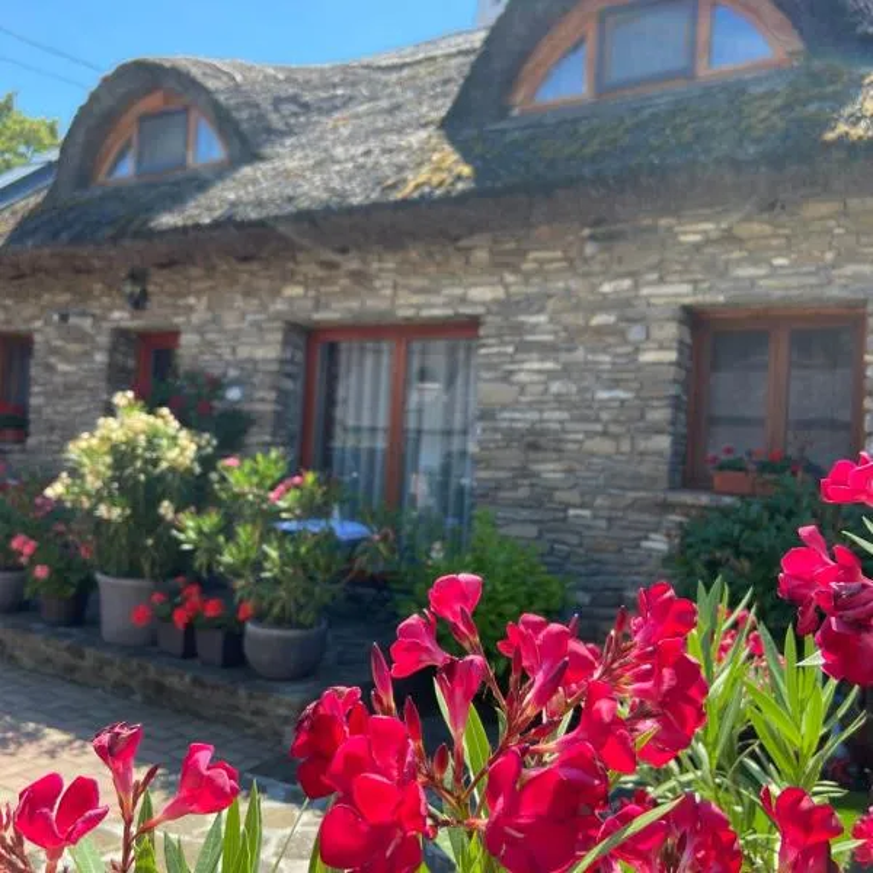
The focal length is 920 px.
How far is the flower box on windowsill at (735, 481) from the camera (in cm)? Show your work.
Endpoints: (711, 482), (753, 483)
Real span ~ 24.0 cm
Span in the image = sqrt((753 - 711)**2 + (483 - 482)**2) = 42 px
Distance = focal length * real span / span in the image = 920 * 24.0 / 42 = 525.7 cm
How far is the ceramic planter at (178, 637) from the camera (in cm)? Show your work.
Endpoints: (156, 640), (193, 640)
Real span ~ 21.8 cm
Span in the image = 193 - 156 = 37 px
Distance = focal length * real span / span in the image = 920 * 21.8 / 37 = 542.1 cm
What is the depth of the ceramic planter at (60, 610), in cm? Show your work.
Endpoints: (38, 603), (87, 603)
Real span ~ 32.1 cm
Span in the image = 87 - 38 = 49 px
Distance = focal length * real span / span in the image = 920 * 32.1 / 49 = 602.7 cm
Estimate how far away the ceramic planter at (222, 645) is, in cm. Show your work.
Endpoints: (194, 647), (242, 647)
Real span ~ 27.0 cm
Span in the image = 242 - 194 = 48 px
Distance = focal length * real span / span in the image = 920 * 27.0 / 48 = 517.5 cm
